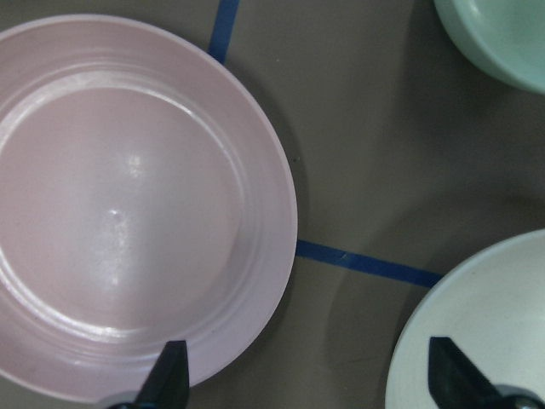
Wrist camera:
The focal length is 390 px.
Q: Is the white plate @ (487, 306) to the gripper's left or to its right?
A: Right.
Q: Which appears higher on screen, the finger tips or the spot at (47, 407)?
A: The finger tips.
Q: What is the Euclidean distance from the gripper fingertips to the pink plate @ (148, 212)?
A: Approx. 11.7 centimeters.
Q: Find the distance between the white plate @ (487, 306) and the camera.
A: Approx. 23.7 centimeters.
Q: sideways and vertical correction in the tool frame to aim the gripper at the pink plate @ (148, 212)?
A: 8.4 centimeters left; 4.7 centimeters up.
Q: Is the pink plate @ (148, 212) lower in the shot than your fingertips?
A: No.
